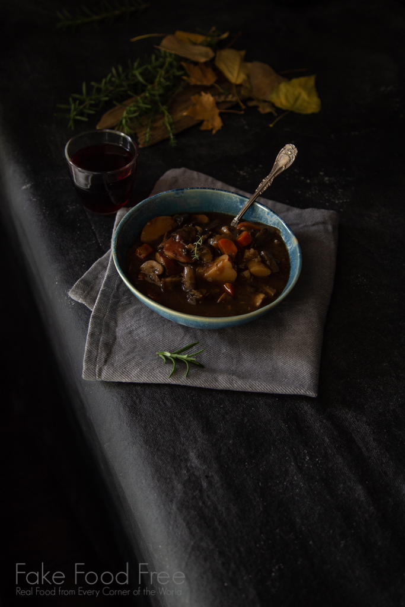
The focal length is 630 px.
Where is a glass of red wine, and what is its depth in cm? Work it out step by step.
Location: (102, 169)
Opposite edges: (97, 130), (108, 214)
Size in pixels = sqrt((108 - 97)^2 + (214 - 130)^2) = 85 px
Physical size ≈ 8.6 cm
Distance from the camera = focal length * physical size / size in pixels = 630 * 8.6 / 85 = 63.7 cm
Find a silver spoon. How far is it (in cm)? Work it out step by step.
Location: (268, 181)
Opposite edges: (232, 225), (295, 146)
Size in pixels = sqrt((295 - 232)^2 + (225 - 146)^2) = 101 px
Physical size ≈ 9.7 cm
Distance from the camera = focal length * physical size / size in pixels = 630 * 9.7 / 101 = 60.5 cm
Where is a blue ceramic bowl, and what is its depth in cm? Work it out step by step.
Location: (200, 205)
Opposite edges: (120, 226), (300, 266)
Size in pixels = sqrt((300 - 120)^2 + (266 - 226)^2) = 184 px
Physical size ≈ 17.3 cm
Distance from the camera = focal length * physical size / size in pixels = 630 * 17.3 / 184 = 59.2 cm
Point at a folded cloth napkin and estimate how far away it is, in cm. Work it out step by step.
Location: (226, 350)
Opposite edges: (87, 339), (329, 297)
Size in pixels = sqrt((329 - 87)^2 + (339 - 297)^2) = 246 px
Physical size ≈ 21.2 cm
Distance from the camera = focal length * physical size / size in pixels = 630 * 21.2 / 246 = 54.3 cm
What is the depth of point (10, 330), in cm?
71.8
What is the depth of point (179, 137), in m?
0.76
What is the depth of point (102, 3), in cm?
93.9
